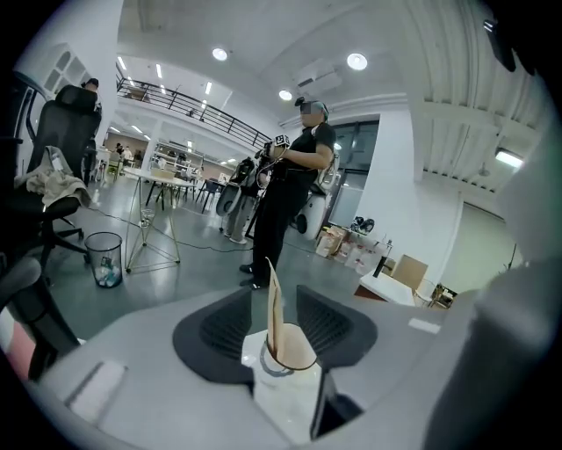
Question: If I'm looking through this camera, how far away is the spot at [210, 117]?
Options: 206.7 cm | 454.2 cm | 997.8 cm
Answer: 454.2 cm

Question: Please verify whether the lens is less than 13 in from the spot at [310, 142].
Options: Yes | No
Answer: No

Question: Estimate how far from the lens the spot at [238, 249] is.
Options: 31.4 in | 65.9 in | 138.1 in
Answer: 65.9 in

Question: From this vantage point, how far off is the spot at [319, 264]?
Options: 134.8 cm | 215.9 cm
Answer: 215.9 cm

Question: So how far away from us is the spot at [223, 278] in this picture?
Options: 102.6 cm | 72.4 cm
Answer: 102.6 cm

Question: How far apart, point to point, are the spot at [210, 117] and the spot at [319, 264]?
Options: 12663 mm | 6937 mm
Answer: 6937 mm

